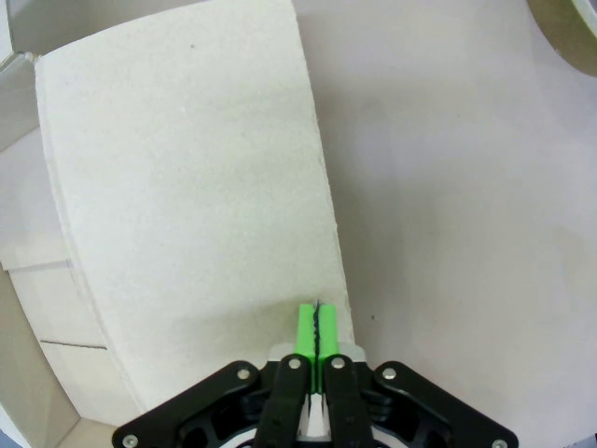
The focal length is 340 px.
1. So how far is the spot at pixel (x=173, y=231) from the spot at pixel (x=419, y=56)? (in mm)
They're about 172 millimeters apart.
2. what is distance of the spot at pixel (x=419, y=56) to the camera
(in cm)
The camera is 17.6 centimeters from the spot at pixel (x=419, y=56).
